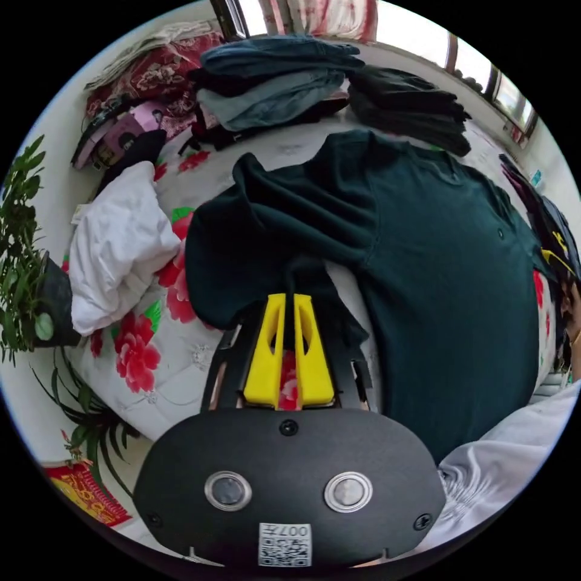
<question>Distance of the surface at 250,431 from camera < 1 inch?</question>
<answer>no</answer>
